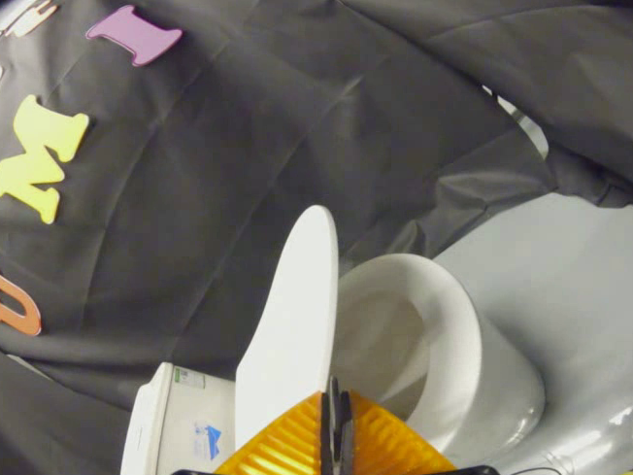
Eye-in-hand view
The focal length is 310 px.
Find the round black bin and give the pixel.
not visible
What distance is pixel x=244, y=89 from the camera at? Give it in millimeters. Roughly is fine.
794 millimeters
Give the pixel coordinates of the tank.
x=169, y=434
